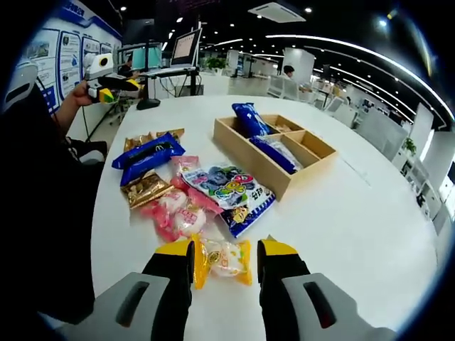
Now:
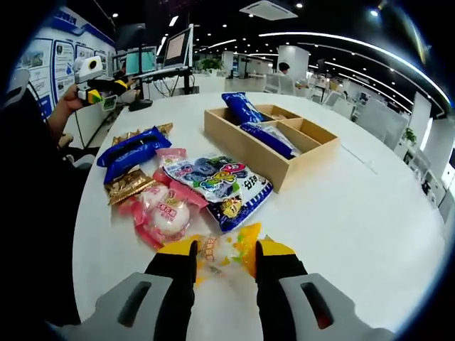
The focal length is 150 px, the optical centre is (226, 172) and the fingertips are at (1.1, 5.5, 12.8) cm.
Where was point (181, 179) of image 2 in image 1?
[198, 187]
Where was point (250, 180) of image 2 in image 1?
[257, 191]
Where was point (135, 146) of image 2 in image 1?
[152, 152]
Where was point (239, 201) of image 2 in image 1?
[246, 209]
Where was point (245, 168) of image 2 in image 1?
[253, 179]
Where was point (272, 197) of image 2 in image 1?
[274, 206]
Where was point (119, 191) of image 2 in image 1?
[138, 194]
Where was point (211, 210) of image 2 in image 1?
[223, 216]
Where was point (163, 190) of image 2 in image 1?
[182, 197]
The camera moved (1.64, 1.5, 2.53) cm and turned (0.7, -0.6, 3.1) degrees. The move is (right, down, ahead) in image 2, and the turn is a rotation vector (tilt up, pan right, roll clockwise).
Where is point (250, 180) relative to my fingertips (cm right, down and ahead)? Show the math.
Match in image 1: (257, 191)
Lens distortion: small
Corrected for the turn = (257, 191) rotated by (-0.7, 0.6, -3.1) degrees = (260, 191)
Disparity in y = 191 - 180 = 11 px
Pixels from centre = 191 - 172 = 19 px
Depth = (focal length * move down - pixels from centre * move ahead) / disparity = (150 * 1.5 - 19 * 2.53) / 11 = (225 - 48.07) / 11 = 176.93 / 11 = 16.1 cm
Right of the camera = (x - centre x) * depth / focal length = (250 - 226) * 16.1 / 150 = 2.6 cm
Down from the camera = (y - centre y) * depth / focal length = (180 - 172) * 16.1 / 150 = 0.9 cm
From the fingertips = (right, down, depth) - fingertips = (2.6, 0.9, 16.1) - (1.1, 5.5, 12.8) = (1.5, -4.6, 3.3) cm
Between the fingers? no
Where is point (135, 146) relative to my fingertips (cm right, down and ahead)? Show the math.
Match in image 1: (152, 152)
Lens distortion: too large to triangulate
Estimated depth ≈ 18.3 cm
Right of the camera ≈ -12.9 cm
Down from the camera ≈ -3.7 cm
From the fingertips = (right, down, depth) - fingertips = (-12.9, -3.7, 18.3) - (1.1, 5.5, 12.8) = (-14.0, -9.2, 5.5) cm
Between the fingers? no
